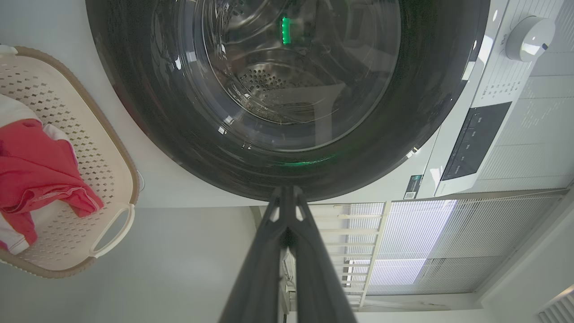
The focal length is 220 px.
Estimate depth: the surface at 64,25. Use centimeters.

about 31.6 centimeters

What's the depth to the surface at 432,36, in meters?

about 0.261 meters

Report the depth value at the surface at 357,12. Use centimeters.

about 30.1 centimeters

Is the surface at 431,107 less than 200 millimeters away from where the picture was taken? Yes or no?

no

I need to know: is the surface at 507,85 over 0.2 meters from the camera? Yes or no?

yes

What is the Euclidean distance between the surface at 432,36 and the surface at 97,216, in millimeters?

about 624 millimeters

